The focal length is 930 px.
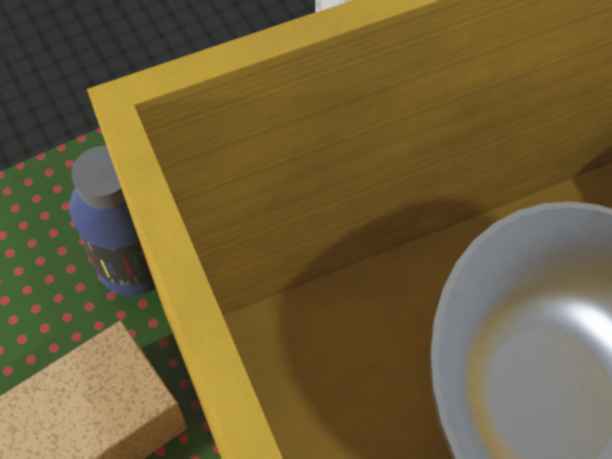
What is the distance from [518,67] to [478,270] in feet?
0.329

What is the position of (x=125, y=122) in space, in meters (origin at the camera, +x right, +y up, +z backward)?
(-0.067, 0.039, -0.344)

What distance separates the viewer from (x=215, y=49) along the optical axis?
1.182ft

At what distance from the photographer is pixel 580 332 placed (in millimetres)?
455

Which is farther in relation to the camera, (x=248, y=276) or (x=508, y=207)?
(x=508, y=207)

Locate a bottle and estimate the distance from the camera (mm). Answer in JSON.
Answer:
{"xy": [108, 225], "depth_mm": 483}

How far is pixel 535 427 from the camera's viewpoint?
1.410 ft

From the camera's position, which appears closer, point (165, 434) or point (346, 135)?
point (346, 135)

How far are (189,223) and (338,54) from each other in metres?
0.115

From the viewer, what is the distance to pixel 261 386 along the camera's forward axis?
522 mm

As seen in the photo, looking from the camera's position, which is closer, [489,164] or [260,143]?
[260,143]

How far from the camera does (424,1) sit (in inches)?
14.62

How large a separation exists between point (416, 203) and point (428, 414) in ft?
0.385

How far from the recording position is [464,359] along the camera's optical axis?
1.398 feet

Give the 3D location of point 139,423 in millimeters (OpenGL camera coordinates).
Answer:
(-84, -97, -467)

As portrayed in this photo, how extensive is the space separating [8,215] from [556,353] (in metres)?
0.339

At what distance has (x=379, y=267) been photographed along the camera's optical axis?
1.826ft

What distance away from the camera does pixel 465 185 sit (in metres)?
0.528
